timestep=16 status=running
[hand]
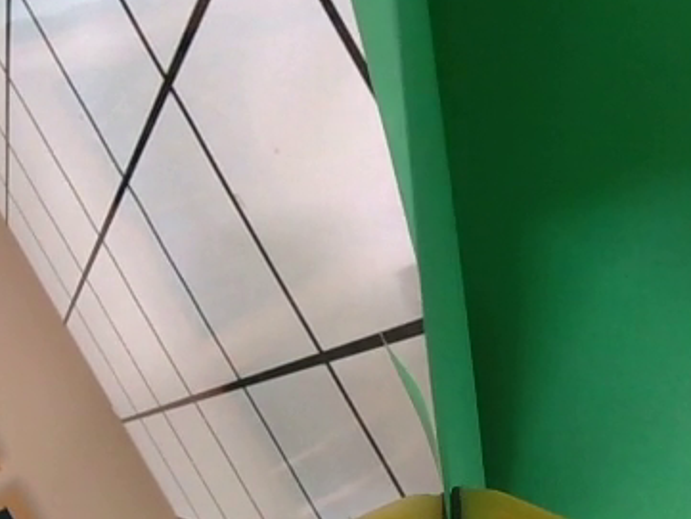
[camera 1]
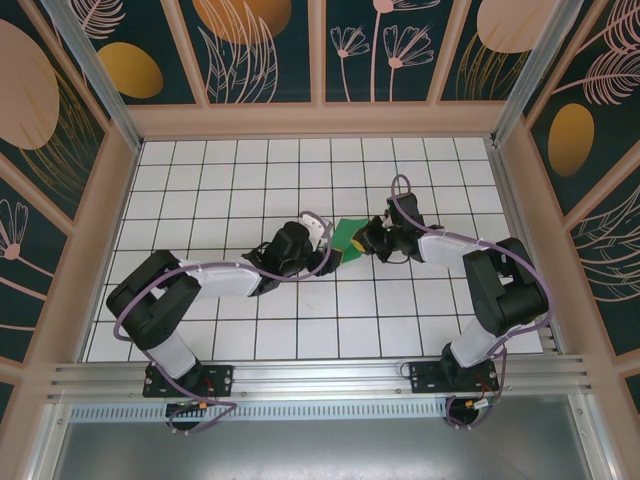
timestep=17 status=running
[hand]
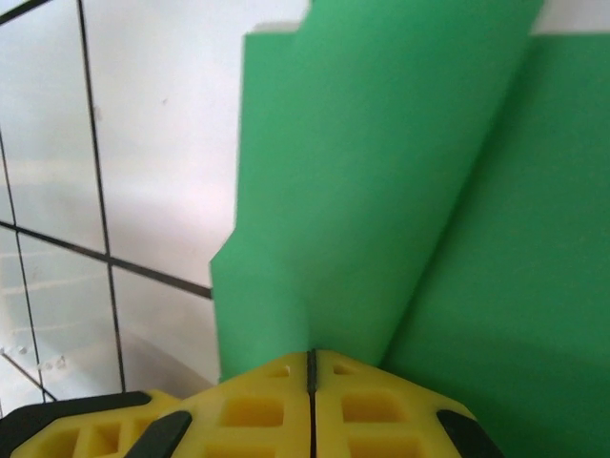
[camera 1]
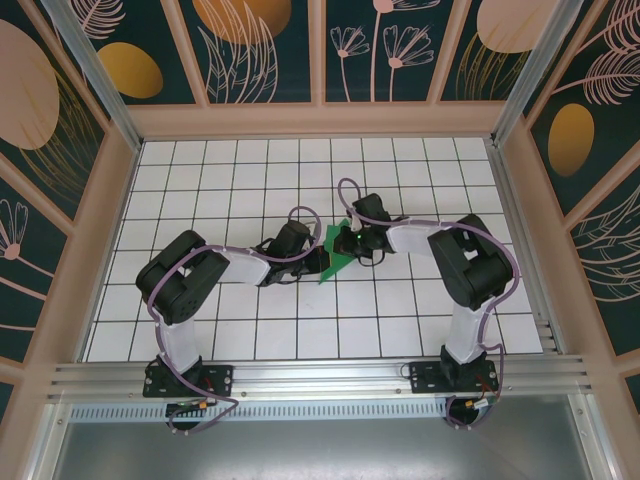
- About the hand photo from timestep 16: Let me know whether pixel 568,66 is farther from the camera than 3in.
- yes
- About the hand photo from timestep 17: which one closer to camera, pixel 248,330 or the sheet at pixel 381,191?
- the sheet at pixel 381,191
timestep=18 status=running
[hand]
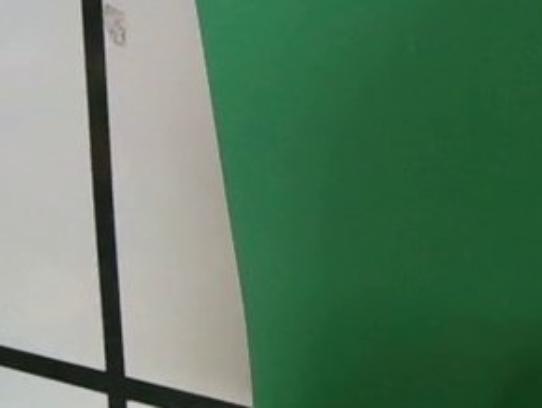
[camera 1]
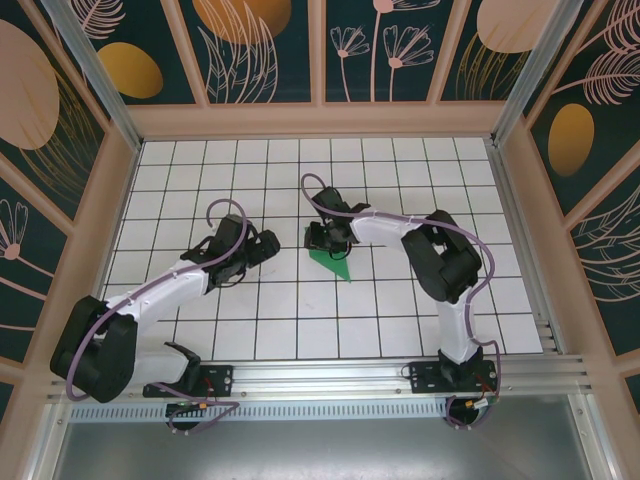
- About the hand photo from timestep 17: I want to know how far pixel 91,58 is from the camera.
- 5in
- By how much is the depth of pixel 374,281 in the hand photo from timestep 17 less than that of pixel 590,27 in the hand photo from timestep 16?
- 1in
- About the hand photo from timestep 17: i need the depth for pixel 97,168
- 6in
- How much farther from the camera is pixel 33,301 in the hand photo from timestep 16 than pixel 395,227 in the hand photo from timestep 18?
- 25in
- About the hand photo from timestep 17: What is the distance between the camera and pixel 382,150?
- 3in
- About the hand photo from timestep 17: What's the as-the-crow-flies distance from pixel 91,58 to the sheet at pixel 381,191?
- 5in
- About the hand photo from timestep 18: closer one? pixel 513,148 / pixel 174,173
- pixel 513,148
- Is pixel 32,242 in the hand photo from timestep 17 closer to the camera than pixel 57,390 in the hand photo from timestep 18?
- no
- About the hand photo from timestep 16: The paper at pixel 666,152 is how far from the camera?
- 4in
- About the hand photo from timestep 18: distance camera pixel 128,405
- 5in
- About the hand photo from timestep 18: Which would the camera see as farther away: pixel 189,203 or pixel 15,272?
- pixel 15,272
